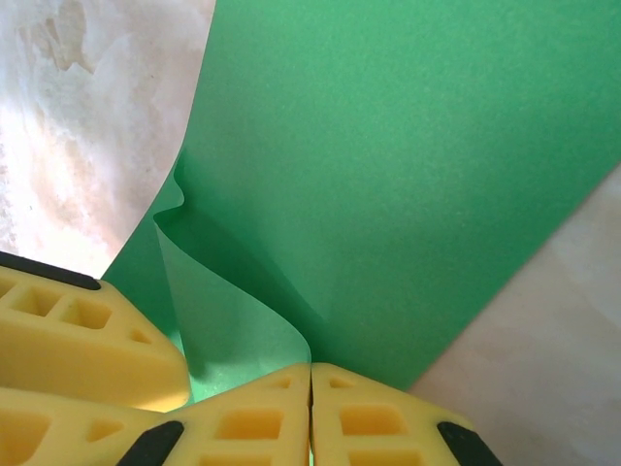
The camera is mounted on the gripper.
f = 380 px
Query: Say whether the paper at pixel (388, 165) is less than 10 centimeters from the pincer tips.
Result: Yes
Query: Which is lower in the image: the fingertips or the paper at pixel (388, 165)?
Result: The fingertips
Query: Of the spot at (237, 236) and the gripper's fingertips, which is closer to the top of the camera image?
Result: The spot at (237, 236)
